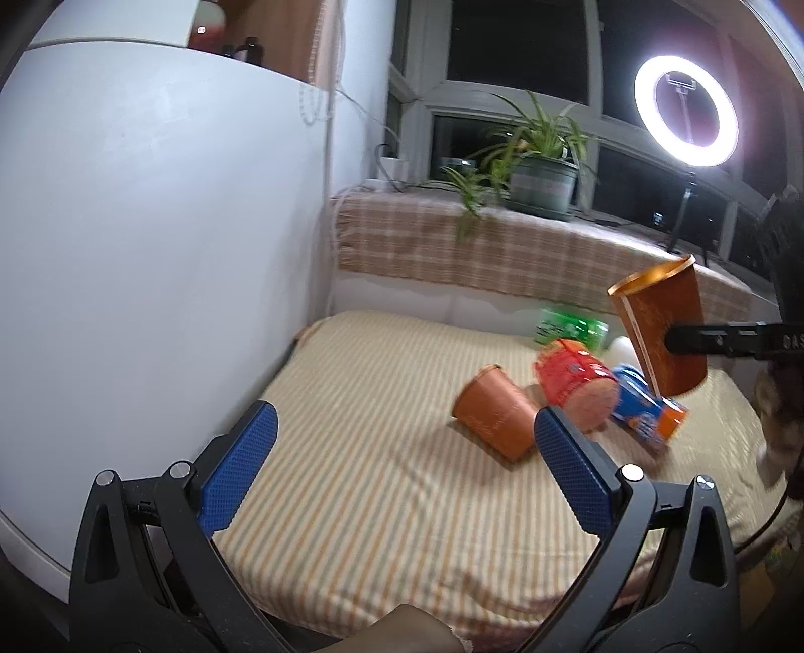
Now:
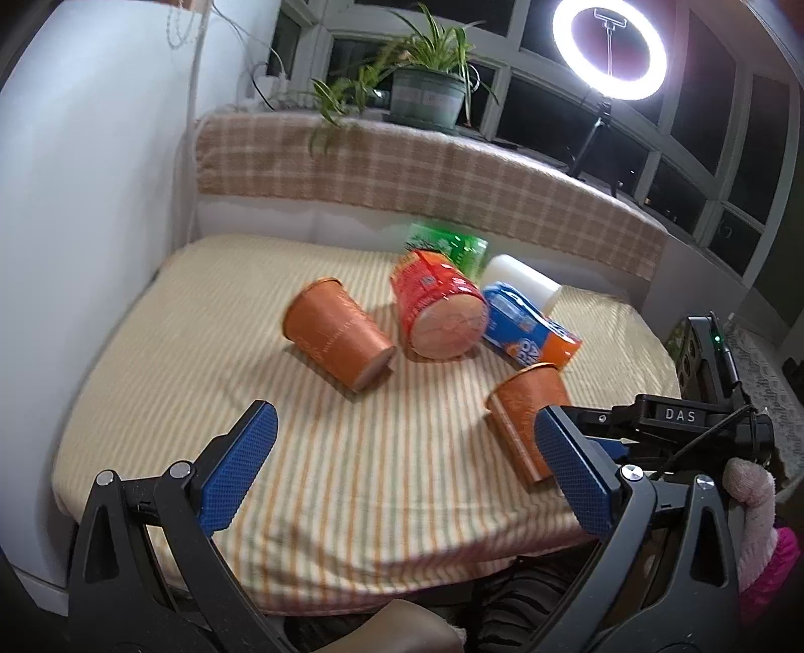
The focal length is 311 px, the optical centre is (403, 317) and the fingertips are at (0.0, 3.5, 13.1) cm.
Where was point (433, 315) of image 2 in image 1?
[578, 396]
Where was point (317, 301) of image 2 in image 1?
[489, 386]
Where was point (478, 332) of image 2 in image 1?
[609, 409]
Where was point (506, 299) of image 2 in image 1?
[629, 378]
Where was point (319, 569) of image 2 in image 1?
[482, 609]
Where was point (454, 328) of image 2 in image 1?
[590, 407]
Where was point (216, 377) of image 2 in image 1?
[386, 447]
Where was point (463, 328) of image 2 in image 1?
[598, 406]
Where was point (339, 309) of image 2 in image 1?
[508, 393]
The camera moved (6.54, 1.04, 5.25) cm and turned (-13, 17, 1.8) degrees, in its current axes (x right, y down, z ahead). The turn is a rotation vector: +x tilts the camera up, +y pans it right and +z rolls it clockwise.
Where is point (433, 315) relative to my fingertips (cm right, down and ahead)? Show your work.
Same point in image 1: (578, 396)
Lens distortion: too large to triangulate
Estimated depth ≈ 27.3 cm
Right of the camera = (x - centre x) × depth / focal length = (433 - 403) × 27.3 / 311 = 2.6 cm
Down from the camera = (y - centre y) × depth / focal length = (315 - 317) × 27.3 / 311 = -0.2 cm
Offset = (right, down, depth) - fingertips = (2.6, -0.2, 27.3) - (0.0, 3.5, 13.1) = (2.6, -3.7, 14.2) cm
If I closed now, would that point be between the fingertips? no
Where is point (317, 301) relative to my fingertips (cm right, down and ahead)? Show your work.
Same point in image 1: (489, 386)
Lens distortion: too large to triangulate
Estimated depth ≈ 24.8 cm
Right of the camera = (x - centre x) × depth / focal length = (317 - 403) × 24.8 / 311 = -6.9 cm
Down from the camera = (y - centre y) × depth / focal length = (301 - 317) × 24.8 / 311 = -1.3 cm
Offset = (right, down, depth) - fingertips = (-6.9, -1.3, 24.8) - (0.0, 3.5, 13.1) = (-6.9, -4.8, 11.7) cm
If I closed now, would that point be between the fingertips? no
